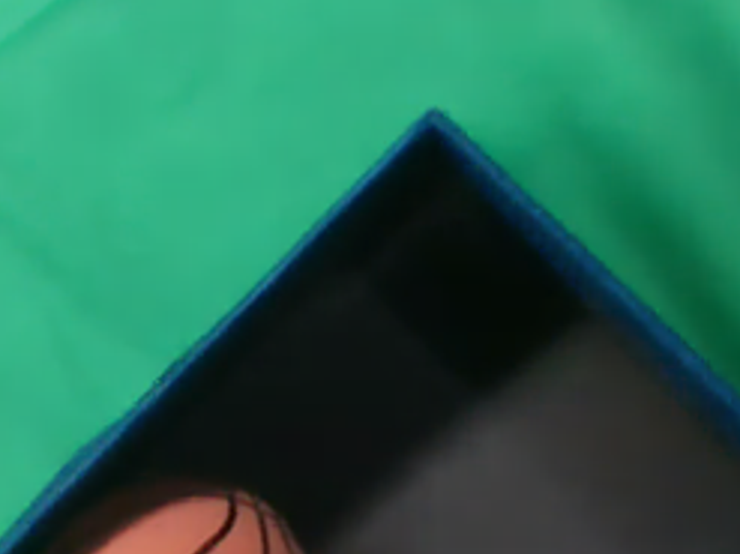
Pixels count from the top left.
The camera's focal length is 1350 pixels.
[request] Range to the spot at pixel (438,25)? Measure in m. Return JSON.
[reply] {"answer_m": 0.317}
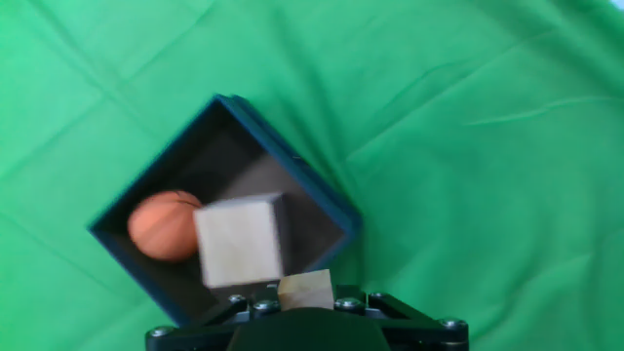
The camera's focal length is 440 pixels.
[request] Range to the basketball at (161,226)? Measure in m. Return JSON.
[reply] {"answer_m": 0.341}
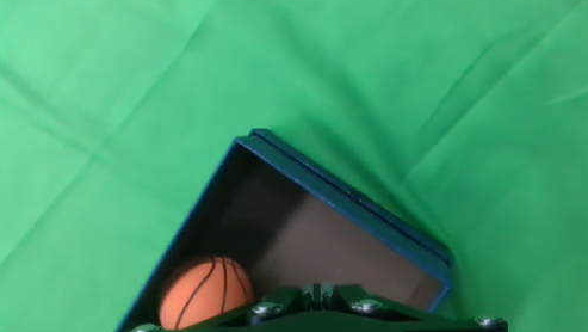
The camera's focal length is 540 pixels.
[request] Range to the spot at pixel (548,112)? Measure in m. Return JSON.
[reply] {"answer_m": 0.348}
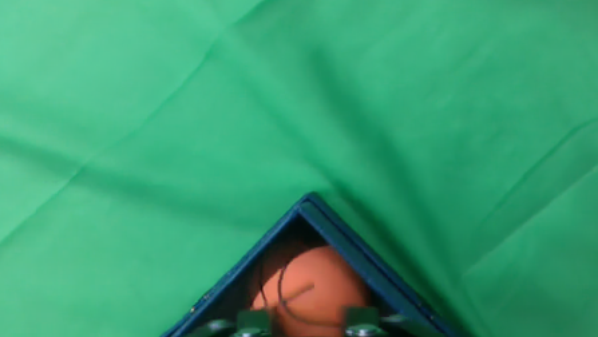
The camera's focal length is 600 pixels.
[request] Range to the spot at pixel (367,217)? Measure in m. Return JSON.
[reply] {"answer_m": 0.328}
